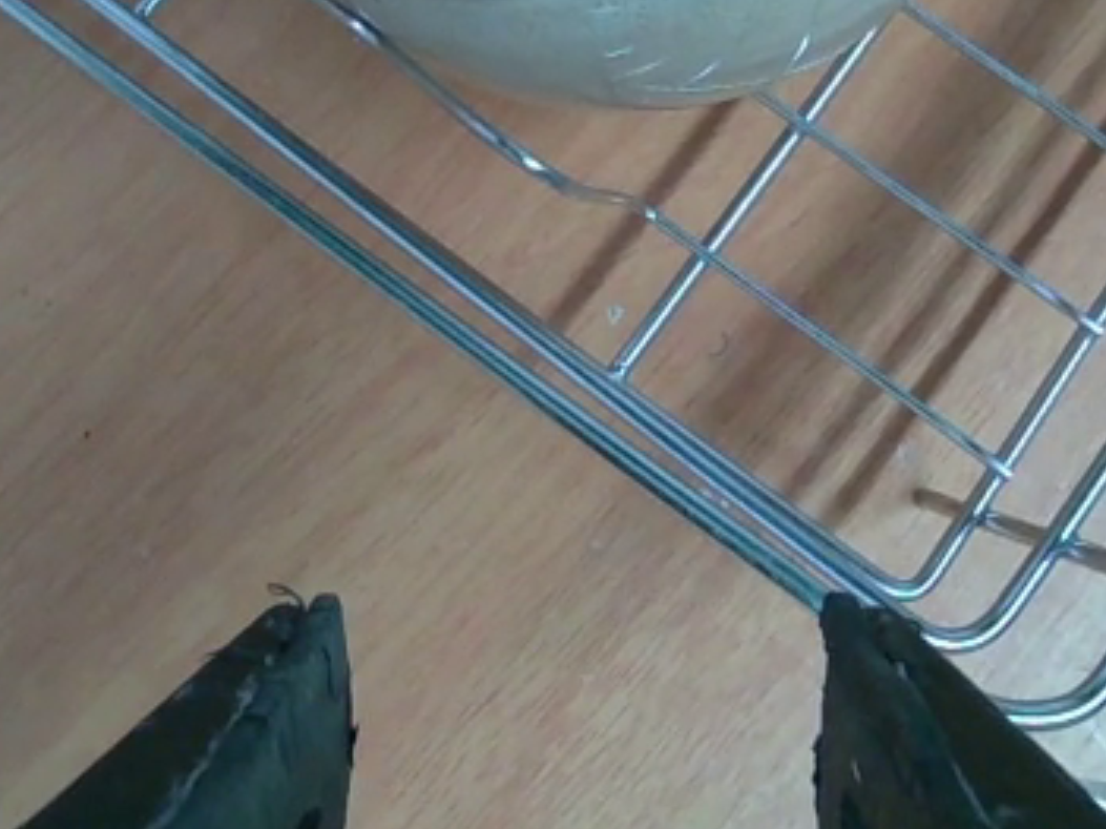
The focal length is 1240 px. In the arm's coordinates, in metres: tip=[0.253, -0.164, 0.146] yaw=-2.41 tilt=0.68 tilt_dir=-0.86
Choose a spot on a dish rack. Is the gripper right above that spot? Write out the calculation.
Dish rack: pixel (634, 357)
Where the gripper would land: (572, 586)
Gap right in the picture: about 0.011 m
Gap up in the picture: about 0.042 m
Picture right, in the arm's axes = (cos(yaw), sin(yaw)) = (cos(-2.41), sin(-2.41)) = (-0.744, -0.668)
Picture up, in the arm's axes = (-sin(yaw), cos(yaw)) = (0.668, -0.744)
Move = gap right * picture right + gap up * picture up = 0.011 * (-0.744, -0.668) + 0.042 * (0.668, -0.744) = (0.020, -0.039) m
Goal = tip + move = (0.253, -0.164) + (0.020, -0.039) = (0.273, -0.203) m
Length of the move = sqrt(0.020^2 + (-0.039)^2) = 0.044 m
Lined up (within 0.02 m)? 0.044 >= 0.02, so no
